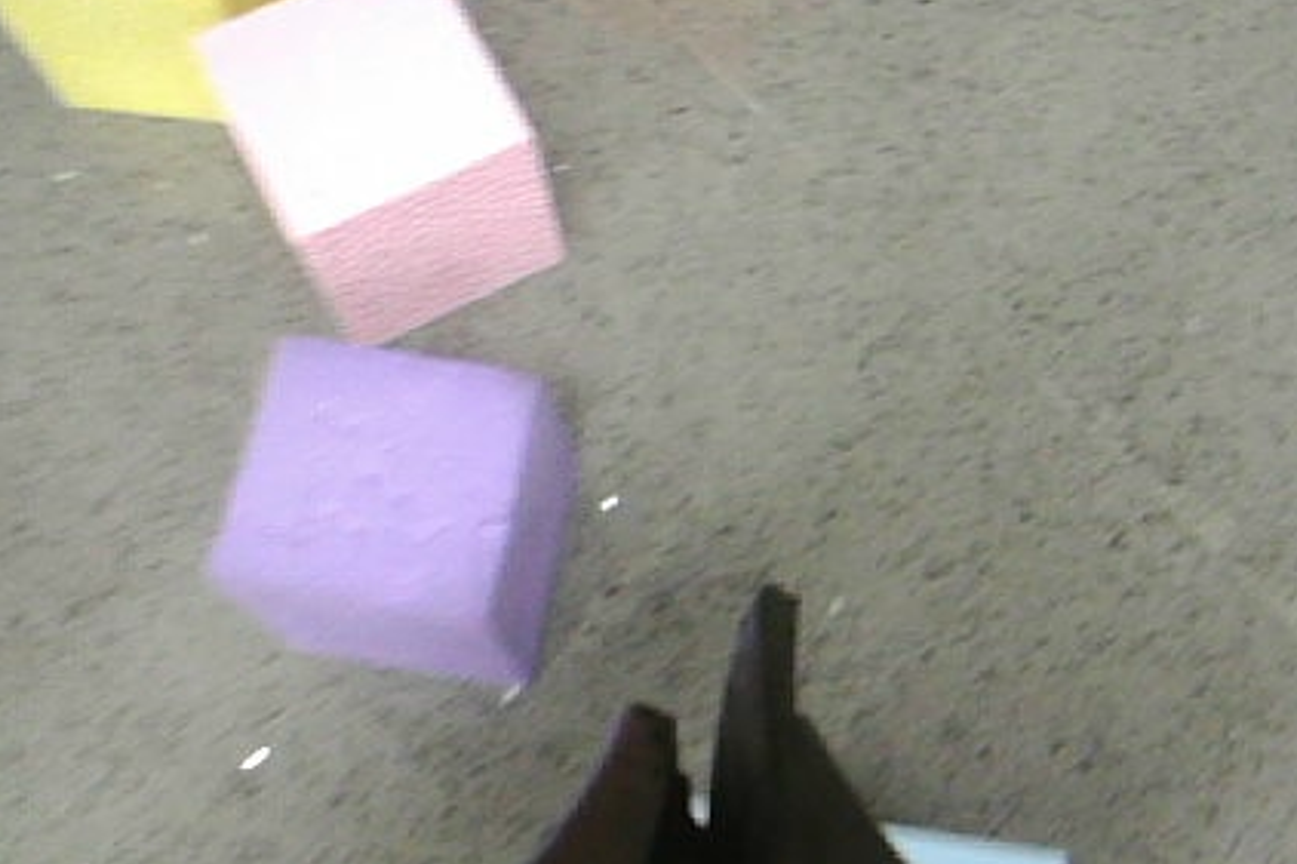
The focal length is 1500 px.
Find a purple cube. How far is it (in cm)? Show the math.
Position in the image: (398, 518)
Edges: (237, 479), (564, 538)
Size in pixels = √((564 - 237)² + (538 - 479)²) = 332 px
Real size ≈ 7.6 cm
Distance from the camera = focal length · real size / size in pixels = 1500 · 7.6 / 332 = 34.3 cm
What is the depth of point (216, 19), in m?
0.369
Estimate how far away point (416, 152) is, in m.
0.343
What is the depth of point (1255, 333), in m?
0.390
